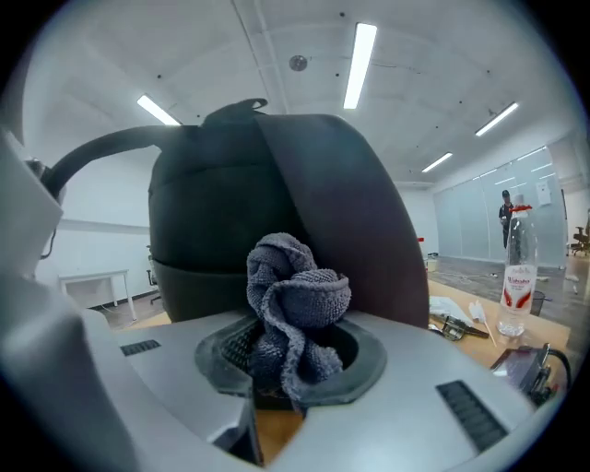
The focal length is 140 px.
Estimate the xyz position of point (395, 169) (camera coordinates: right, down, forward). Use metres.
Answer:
(3.336, -2.091, 3.655)

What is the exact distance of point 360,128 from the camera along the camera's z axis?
2818mm

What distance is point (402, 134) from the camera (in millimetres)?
2743

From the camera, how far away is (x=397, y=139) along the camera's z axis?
298.2cm

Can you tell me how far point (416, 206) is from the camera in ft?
12.693

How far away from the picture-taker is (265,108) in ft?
6.617

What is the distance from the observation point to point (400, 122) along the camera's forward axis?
2.369 metres

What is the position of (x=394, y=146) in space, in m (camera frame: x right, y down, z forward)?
(3.091, -2.673, 3.270)

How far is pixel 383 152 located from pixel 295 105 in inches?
129.65

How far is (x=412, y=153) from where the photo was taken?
335.2 centimetres

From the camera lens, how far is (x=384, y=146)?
3352 millimetres
